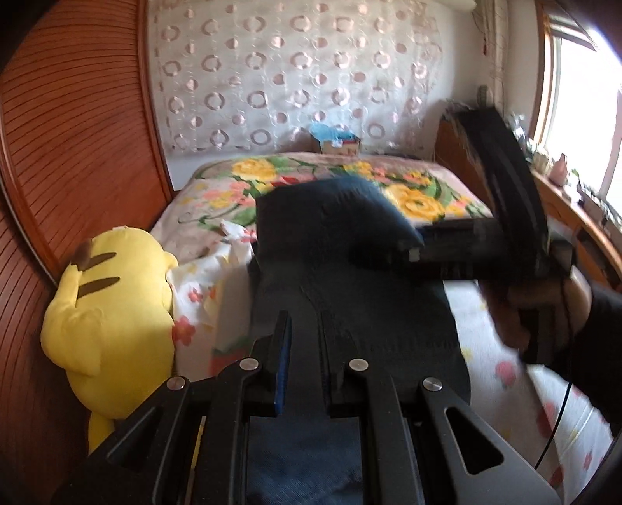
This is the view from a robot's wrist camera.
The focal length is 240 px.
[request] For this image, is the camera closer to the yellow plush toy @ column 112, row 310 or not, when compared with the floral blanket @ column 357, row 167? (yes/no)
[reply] Yes
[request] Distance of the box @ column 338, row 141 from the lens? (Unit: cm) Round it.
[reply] 152 centimeters
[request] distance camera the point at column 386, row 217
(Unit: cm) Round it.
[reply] 17 centimeters
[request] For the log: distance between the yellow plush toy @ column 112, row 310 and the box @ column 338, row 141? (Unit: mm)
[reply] 1639 millimeters
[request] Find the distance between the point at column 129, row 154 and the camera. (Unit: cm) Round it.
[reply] 57 centimeters
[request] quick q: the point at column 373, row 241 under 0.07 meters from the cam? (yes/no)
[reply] No
